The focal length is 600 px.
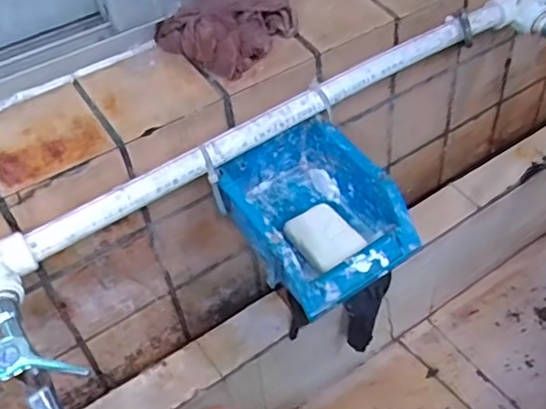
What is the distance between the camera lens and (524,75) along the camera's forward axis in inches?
31.93

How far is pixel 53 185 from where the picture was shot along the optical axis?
49.5 cm

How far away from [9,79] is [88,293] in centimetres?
21.2

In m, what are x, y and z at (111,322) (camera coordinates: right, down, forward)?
(-0.167, 0.122, 0.629)

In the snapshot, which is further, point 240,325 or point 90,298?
point 240,325

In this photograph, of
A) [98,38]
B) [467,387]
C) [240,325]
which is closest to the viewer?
[98,38]

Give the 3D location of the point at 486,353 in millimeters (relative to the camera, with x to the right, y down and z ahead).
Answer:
(306, 213, 857)

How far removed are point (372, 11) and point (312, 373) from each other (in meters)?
0.47

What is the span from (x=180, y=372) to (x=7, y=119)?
319mm

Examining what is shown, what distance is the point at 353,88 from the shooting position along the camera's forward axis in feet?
1.96

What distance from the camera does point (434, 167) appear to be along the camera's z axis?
824 mm

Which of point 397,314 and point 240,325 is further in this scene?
point 397,314

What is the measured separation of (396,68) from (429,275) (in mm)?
340

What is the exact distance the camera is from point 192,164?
1.747 ft

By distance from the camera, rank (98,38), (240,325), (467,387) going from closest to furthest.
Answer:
1. (98,38)
2. (240,325)
3. (467,387)

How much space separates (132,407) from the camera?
2.087ft

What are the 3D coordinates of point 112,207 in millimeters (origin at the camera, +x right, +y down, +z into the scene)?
(-136, 2, 510)

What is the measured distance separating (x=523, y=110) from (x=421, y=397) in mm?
442

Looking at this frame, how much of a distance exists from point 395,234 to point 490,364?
40.0 centimetres

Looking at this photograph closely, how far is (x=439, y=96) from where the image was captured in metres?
0.73

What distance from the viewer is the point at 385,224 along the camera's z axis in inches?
22.51

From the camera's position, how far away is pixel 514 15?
2.165 feet

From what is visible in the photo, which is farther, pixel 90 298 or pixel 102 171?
pixel 90 298
